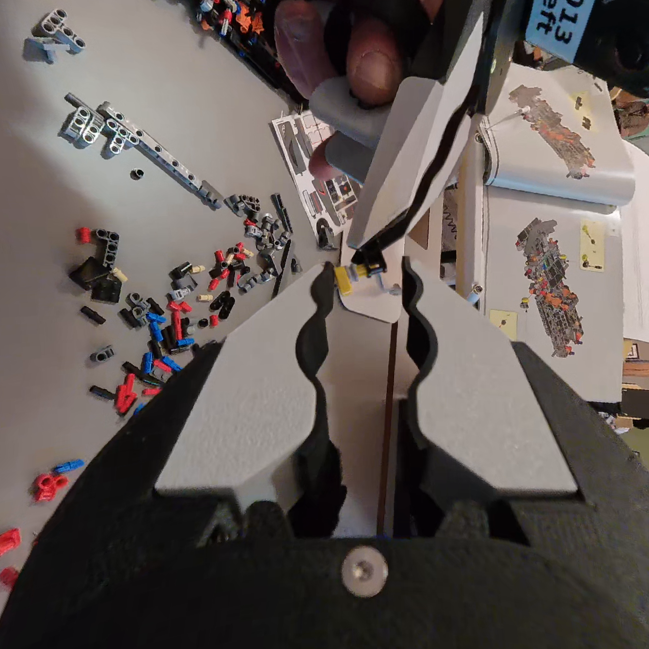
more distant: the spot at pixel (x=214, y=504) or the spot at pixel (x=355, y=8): The spot at pixel (x=355, y=8)
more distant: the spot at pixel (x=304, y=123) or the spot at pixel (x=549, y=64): The spot at pixel (x=549, y=64)
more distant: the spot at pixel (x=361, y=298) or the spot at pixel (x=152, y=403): The spot at pixel (x=361, y=298)
